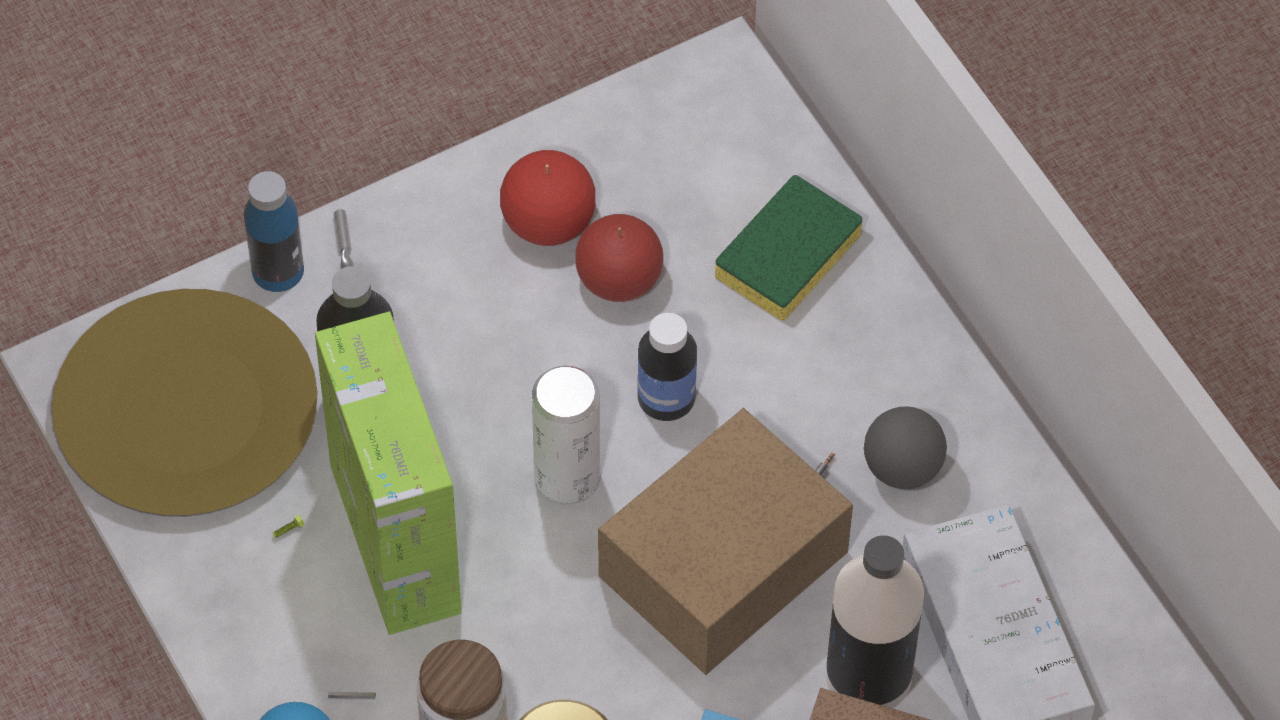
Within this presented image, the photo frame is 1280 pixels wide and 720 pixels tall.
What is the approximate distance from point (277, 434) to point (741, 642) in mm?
417

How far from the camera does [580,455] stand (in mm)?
3105

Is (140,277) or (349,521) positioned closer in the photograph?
(349,521)

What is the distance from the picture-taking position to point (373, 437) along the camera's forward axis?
9.716 feet

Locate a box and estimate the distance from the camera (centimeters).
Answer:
[389, 472], 294.6 centimeters

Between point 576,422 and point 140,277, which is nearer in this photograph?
point 576,422

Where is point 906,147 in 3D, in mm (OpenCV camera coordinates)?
(221, -176, 3265)

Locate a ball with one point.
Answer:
(905, 447)

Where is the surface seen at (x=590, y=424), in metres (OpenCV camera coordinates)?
(-0.039, 0.050, 3.076)

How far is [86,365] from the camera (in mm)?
3219

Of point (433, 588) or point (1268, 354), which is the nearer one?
point (433, 588)

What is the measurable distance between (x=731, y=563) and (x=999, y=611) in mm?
216

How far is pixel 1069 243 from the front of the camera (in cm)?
304.3

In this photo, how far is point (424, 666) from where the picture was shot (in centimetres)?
294.9

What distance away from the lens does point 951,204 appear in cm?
322.8

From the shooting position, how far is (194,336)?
324.3 centimetres

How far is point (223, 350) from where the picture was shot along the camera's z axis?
3.239 m

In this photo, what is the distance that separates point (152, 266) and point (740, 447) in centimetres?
142.5

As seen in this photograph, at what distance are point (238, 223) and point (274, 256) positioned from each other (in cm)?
119.2
